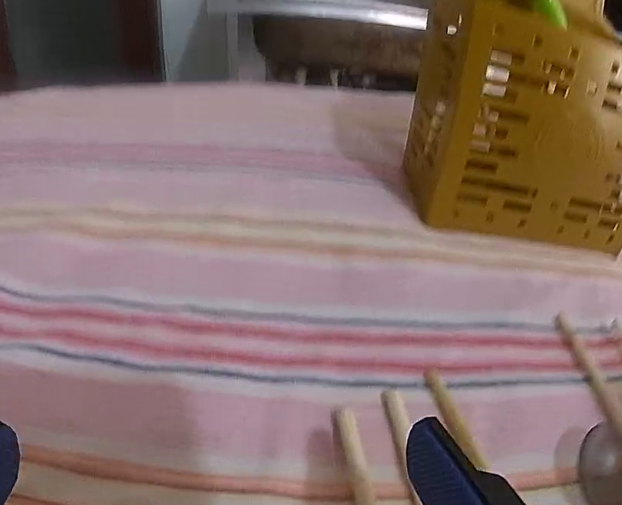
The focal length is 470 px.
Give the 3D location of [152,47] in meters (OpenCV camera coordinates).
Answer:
(-0.478, -0.674, 1.368)

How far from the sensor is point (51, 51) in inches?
51.84

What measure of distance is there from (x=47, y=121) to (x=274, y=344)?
0.265m

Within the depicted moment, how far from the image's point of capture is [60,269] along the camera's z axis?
19.4cm

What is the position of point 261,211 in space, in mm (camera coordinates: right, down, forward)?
(-26, -22, 248)

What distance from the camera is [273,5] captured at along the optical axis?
0.831 meters

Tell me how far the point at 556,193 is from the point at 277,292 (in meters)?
0.173

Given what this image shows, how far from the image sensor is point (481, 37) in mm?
198

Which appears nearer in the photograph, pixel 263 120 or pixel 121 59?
pixel 263 120

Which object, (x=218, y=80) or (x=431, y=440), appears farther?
(x=218, y=80)

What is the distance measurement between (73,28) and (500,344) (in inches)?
61.97

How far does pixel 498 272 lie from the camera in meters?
0.236

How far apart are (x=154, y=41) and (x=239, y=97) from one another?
120.7 centimetres

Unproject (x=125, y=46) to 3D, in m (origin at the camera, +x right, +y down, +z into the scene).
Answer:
(-0.566, -0.685, 1.353)

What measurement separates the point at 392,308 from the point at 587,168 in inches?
5.88

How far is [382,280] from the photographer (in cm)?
21.9

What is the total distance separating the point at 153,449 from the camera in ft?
0.456

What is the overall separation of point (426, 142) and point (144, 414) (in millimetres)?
210

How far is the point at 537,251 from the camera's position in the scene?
0.259m

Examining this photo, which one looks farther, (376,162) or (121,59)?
(121,59)

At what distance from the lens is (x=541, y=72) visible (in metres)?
0.206

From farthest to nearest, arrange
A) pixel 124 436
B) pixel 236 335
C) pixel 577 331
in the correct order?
pixel 577 331, pixel 236 335, pixel 124 436

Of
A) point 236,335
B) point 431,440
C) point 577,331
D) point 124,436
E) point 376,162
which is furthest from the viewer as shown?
point 376,162
